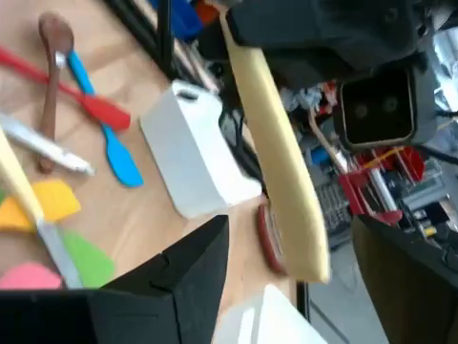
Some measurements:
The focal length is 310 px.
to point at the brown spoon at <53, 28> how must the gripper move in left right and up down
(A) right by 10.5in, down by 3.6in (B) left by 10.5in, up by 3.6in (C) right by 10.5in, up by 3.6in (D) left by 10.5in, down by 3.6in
(B)
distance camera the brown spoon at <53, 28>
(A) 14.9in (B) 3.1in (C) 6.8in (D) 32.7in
(A)
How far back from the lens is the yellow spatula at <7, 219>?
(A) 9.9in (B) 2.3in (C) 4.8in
(A)
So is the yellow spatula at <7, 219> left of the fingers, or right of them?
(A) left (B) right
(A)
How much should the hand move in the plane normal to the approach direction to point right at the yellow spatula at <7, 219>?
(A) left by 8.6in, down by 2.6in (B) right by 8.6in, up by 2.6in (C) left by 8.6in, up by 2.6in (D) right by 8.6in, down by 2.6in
(A)
